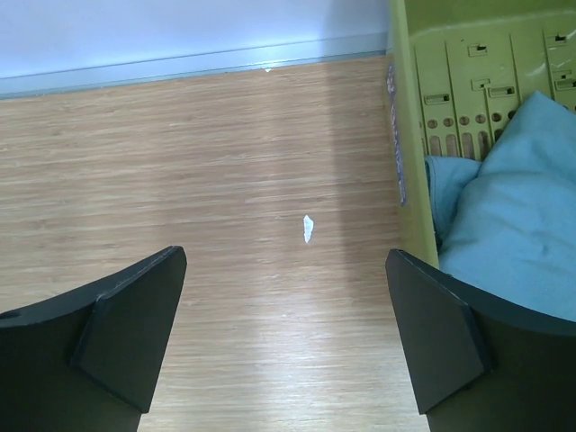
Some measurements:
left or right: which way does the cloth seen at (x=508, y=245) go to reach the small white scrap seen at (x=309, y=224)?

left

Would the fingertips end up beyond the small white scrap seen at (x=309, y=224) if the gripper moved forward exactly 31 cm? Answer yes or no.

yes

